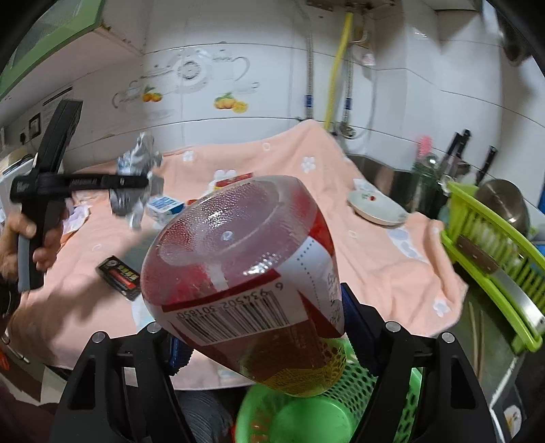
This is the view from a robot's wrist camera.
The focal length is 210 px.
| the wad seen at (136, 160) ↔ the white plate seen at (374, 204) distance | 60.7cm. |
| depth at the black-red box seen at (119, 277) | 27.6cm. |
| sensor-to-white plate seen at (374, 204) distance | 58.0cm. |
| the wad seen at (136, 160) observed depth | 20.8cm. |
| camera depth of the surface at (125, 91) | 40.7cm. |
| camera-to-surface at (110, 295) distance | 26.5cm. |
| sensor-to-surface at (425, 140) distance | 51.4cm. |
